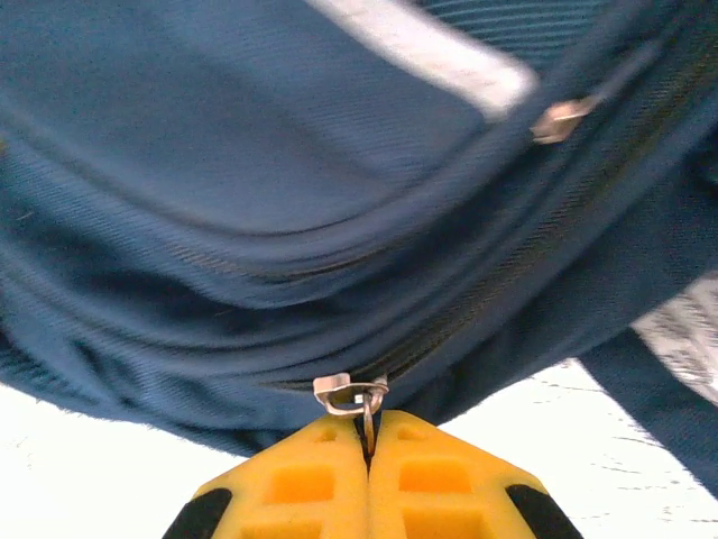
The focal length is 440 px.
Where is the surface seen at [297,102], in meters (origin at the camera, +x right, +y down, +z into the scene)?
(-0.011, -0.028, 0.072)

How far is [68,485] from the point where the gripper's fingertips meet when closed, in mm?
196

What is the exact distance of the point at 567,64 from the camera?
6.8 centimetres

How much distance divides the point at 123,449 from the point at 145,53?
0.637ft

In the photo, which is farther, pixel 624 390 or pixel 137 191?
pixel 624 390

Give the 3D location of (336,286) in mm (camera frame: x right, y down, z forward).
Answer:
(-5, 3, 81)

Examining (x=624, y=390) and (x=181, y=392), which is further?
(x=624, y=390)

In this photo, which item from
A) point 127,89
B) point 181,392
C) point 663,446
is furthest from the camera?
point 663,446

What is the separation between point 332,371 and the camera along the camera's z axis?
0.287 feet

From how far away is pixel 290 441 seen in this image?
0.077 m

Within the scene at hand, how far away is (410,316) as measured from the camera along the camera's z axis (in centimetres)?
8.5

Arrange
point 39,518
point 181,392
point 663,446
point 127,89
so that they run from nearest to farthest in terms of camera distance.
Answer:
point 127,89
point 181,392
point 663,446
point 39,518

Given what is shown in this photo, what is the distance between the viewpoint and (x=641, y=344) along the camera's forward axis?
0.148m

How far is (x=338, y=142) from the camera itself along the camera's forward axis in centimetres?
7.3

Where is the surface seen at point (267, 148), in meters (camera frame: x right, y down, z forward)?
(-0.016, -0.021, 0.075)

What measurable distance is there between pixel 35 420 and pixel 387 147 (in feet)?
0.797

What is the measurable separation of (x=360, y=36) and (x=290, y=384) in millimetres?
66

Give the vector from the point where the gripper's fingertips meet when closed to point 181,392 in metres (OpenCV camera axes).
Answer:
(-0.041, -0.008, 0.004)

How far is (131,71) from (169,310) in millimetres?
44

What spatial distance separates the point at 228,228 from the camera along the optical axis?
2.98 inches

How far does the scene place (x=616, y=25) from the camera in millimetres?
67

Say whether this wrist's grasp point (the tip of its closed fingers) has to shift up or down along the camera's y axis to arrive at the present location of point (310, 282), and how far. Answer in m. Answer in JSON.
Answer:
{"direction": "up", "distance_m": 0.033}

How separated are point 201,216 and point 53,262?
0.114ft

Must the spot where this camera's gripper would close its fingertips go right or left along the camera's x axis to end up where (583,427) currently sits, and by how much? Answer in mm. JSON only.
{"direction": "right", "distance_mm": 82}

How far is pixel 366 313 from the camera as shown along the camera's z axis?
0.274ft

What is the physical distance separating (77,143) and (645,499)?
201mm
